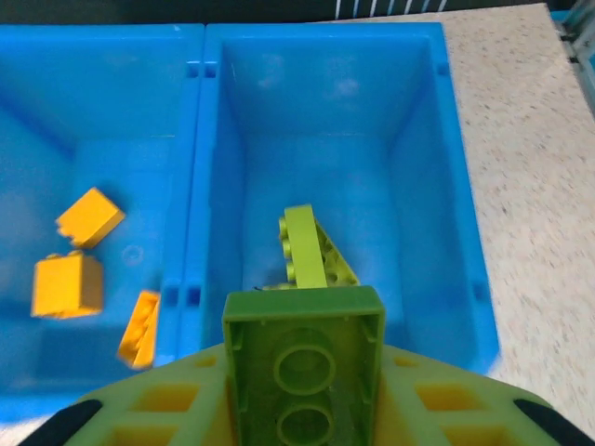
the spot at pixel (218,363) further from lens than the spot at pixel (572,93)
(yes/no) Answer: No.
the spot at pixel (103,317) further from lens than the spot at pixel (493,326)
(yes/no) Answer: Yes.
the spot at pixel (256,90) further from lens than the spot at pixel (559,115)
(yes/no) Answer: No.
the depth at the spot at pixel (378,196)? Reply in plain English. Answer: The spot at pixel (378,196) is at a depth of 31.1 cm.
